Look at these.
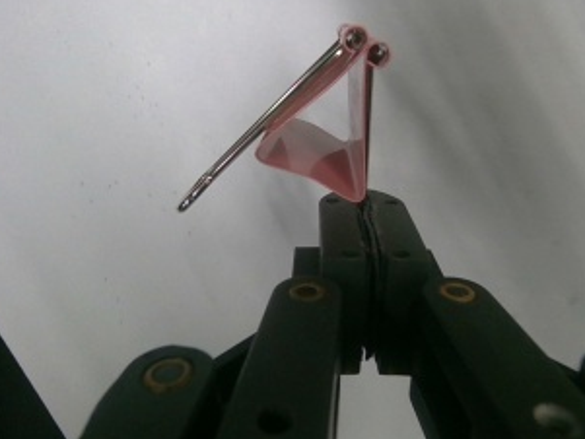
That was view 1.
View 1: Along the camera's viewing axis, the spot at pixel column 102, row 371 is 14.5 centimetres out.
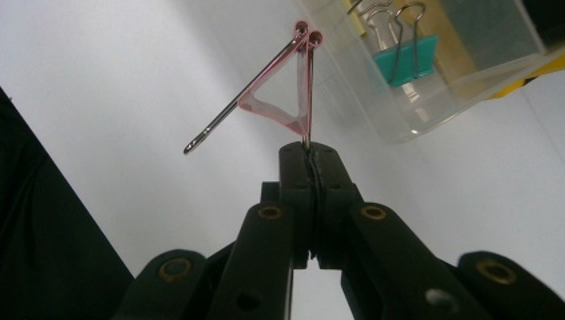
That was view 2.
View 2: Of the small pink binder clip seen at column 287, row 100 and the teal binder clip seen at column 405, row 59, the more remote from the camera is the small pink binder clip.
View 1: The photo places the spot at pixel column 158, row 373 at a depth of 5.9 centimetres.
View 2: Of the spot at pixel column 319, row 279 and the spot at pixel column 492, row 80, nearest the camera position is the spot at pixel column 492, row 80.
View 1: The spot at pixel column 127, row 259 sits 14.1 centimetres from the camera.
